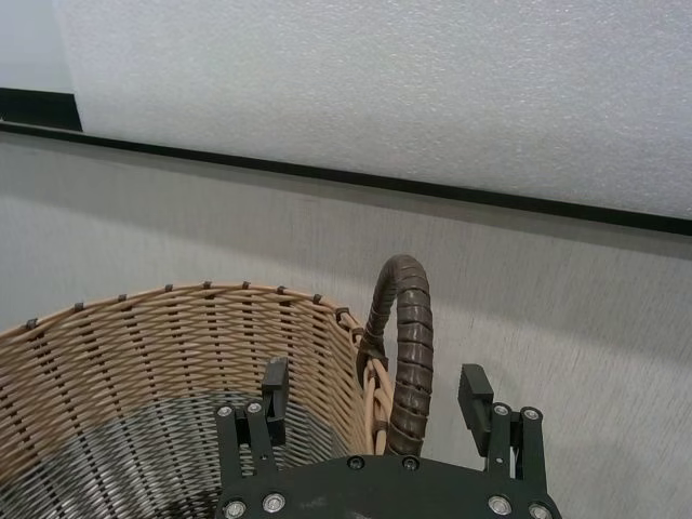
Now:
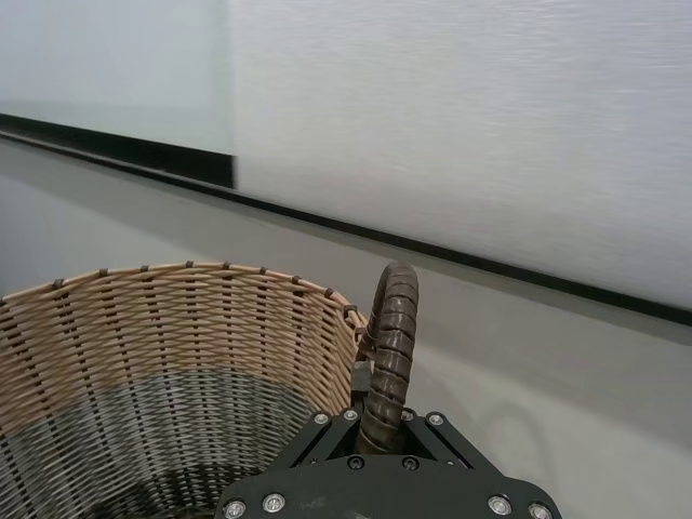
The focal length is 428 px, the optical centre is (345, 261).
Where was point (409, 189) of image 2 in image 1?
[397, 117]
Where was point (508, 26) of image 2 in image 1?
out of view
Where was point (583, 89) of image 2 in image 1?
out of view
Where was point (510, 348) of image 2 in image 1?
[513, 293]
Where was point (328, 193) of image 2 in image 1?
[306, 127]
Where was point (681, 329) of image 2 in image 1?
out of view
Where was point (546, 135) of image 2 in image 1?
[556, 39]
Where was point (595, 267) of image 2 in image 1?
[610, 195]
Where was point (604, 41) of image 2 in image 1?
out of view
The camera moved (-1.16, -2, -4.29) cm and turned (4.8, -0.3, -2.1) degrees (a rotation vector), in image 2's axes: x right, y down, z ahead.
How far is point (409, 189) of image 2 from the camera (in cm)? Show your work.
In image 1: (397, 117)
Lens distortion: small
Corrected for the turn = (397, 117) rotated by (-4.8, 0.3, 2.1) degrees = (402, 158)
Shift in y = 158 − 189 = -31 px
Pixels from centre = 158 − 261 = -103 px
Depth = (focal length × move down − pixels from centre × move ahead) ÷ shift = (428 × (-2) − (-103) × (-4.29)) ÷ (-31) = (-856 − 441.87) ÷ (-31) = -1297.87 ÷ (-31) = 41.9 cm
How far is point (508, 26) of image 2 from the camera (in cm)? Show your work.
In image 1: out of view, so can't triangulate
Estimated depth ≈ 33.4 cm
